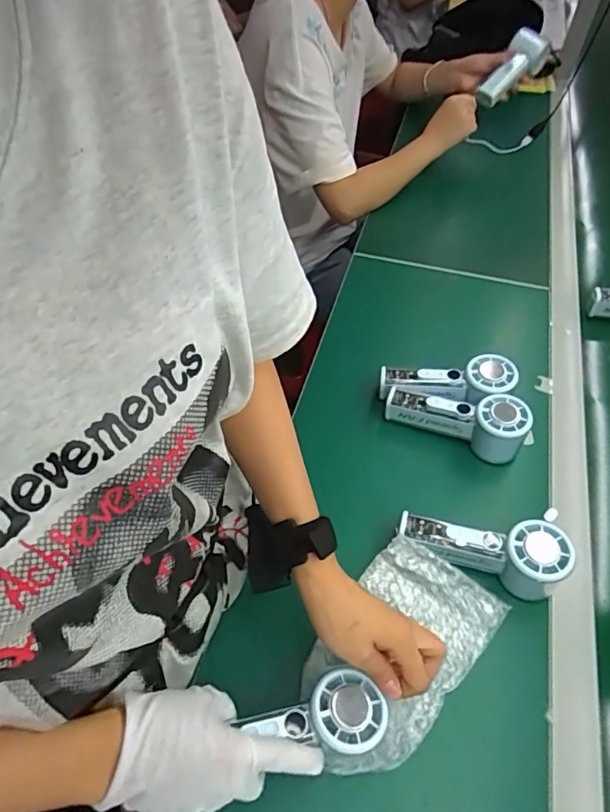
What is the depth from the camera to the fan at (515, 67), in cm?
95.1
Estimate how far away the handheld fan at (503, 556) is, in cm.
51.0
